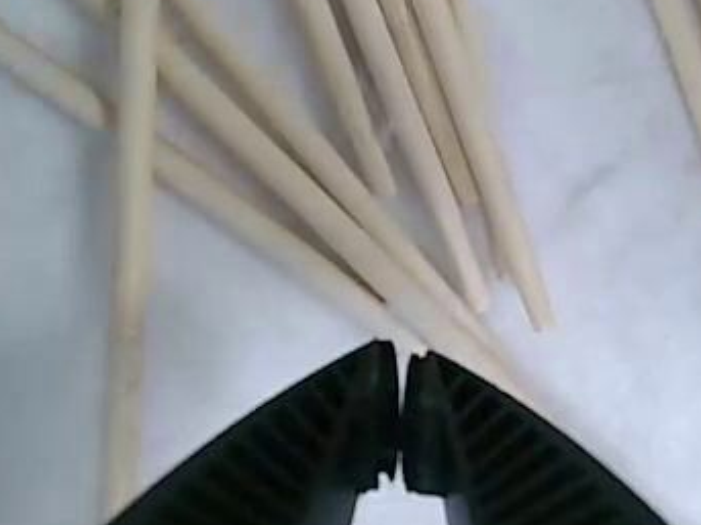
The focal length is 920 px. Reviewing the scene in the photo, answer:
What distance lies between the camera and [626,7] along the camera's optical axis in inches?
6.53

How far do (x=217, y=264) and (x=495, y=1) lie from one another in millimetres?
68

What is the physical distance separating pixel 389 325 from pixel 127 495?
5.3 centimetres

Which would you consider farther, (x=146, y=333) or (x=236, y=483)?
(x=146, y=333)

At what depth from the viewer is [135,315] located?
0.529ft

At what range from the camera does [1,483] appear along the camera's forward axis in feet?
0.532

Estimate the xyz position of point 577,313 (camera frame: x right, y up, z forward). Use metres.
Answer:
(0.042, -0.009, 0.167)

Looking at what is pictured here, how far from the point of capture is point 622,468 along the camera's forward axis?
0.168m

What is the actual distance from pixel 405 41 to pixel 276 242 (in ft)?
0.138

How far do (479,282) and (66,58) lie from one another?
8.0cm

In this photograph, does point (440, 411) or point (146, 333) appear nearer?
point (440, 411)

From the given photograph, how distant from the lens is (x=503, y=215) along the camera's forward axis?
0.537ft

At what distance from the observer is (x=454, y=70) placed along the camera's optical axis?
16.3cm

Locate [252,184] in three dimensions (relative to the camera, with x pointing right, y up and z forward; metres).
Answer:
(-0.017, 0.014, 0.165)

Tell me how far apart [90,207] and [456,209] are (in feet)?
0.204

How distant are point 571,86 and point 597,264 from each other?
1.30 inches

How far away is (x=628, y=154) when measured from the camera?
6.56 inches

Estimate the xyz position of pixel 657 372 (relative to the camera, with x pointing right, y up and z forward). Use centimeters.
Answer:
(5.7, -2.1, 16.8)

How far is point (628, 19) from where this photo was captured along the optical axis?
166mm

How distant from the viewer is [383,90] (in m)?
0.163

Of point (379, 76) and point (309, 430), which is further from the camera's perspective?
point (379, 76)
